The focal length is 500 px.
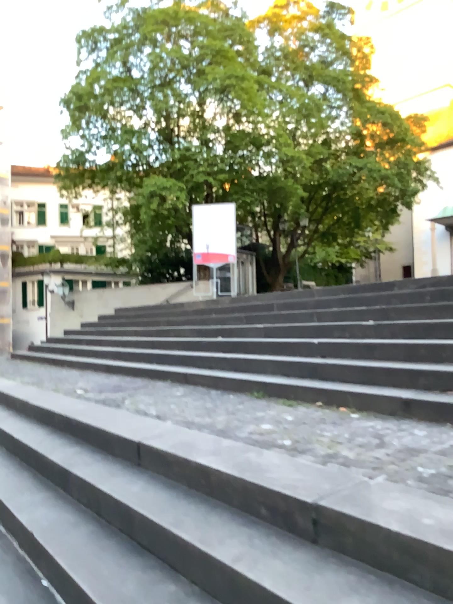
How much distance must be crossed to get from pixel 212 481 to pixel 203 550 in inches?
16.2

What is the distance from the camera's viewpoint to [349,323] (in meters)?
4.72

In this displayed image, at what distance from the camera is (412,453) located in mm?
2352

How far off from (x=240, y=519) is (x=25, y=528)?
112 centimetres

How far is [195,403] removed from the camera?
3611mm

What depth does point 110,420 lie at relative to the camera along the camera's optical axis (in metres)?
3.25

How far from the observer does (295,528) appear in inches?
72.0

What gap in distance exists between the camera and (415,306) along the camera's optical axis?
4371 millimetres

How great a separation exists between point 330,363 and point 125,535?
2.40m

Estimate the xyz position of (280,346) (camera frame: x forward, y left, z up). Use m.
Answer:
(4.95, -0.55, -0.51)

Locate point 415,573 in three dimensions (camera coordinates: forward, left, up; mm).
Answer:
(1453, -553, -810)

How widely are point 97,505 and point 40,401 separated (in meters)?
1.86

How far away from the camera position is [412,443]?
2533 mm

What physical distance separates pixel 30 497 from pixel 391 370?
2.55m

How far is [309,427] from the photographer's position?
294 cm

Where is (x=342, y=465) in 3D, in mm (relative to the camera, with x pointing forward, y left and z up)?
(2168, -507, -737)

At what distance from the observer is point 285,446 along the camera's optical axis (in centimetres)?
238
